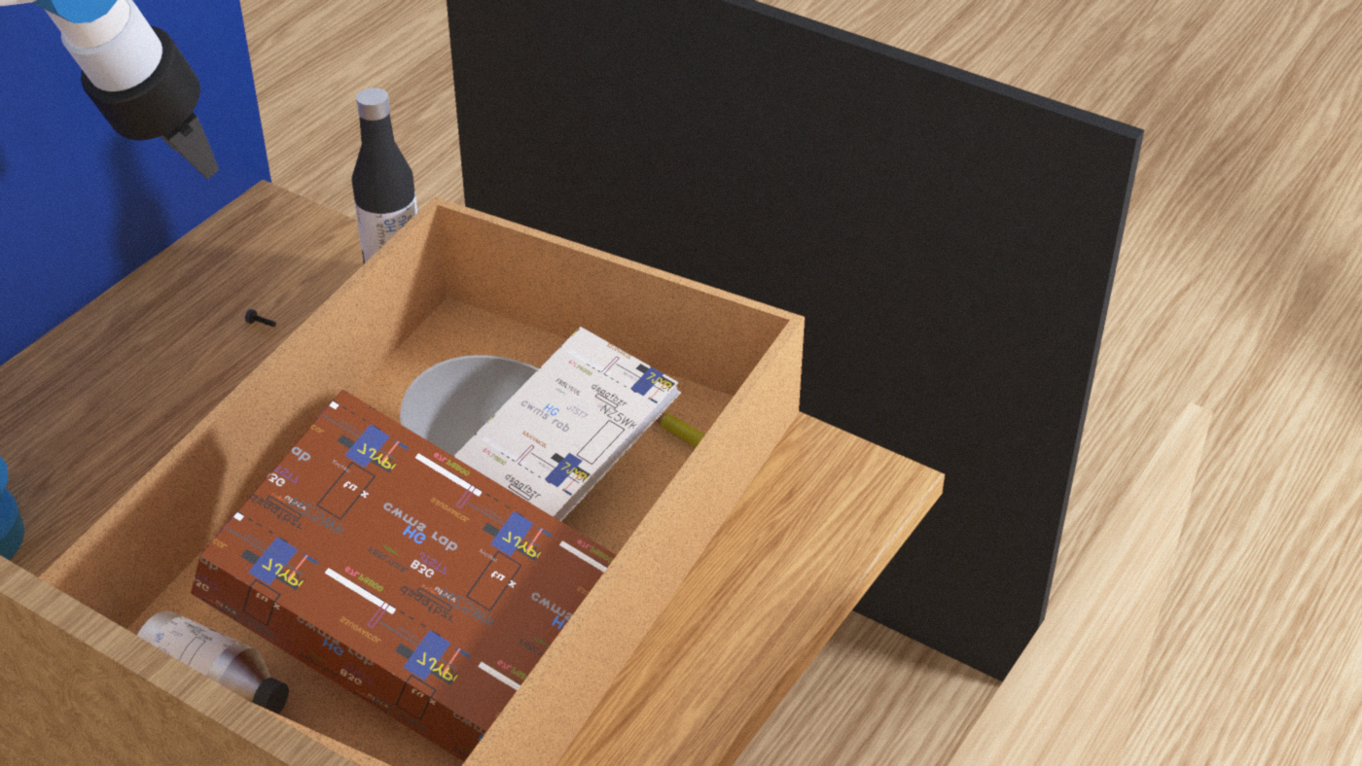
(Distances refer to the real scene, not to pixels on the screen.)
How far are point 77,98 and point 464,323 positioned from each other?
0.427 m

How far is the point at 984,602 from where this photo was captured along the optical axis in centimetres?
233.4

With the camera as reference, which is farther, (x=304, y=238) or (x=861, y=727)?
(x=861, y=727)

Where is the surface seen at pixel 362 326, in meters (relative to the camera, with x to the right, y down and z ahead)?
(-0.302, -0.054, 1.764)

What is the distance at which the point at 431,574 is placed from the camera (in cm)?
148.4

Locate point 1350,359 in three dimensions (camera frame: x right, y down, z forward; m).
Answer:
(1.037, -0.037, 2.879)

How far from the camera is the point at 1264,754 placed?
2.319 m

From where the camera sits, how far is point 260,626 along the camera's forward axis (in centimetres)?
145.6

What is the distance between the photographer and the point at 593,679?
1489mm

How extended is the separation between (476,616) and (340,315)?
38.3 centimetres

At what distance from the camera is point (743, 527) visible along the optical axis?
1664 millimetres

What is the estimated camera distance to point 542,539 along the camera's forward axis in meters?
1.540

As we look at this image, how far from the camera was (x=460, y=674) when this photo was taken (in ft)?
4.716

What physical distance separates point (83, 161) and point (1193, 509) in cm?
159.5

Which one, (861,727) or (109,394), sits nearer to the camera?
(109,394)

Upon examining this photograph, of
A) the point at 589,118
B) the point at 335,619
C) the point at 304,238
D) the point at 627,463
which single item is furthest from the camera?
the point at 589,118

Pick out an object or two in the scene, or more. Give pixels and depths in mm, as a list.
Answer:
- bolt (254, 317): 1865 mm
- box (400, 574): 1475 mm

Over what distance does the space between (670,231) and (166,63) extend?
2.723 feet
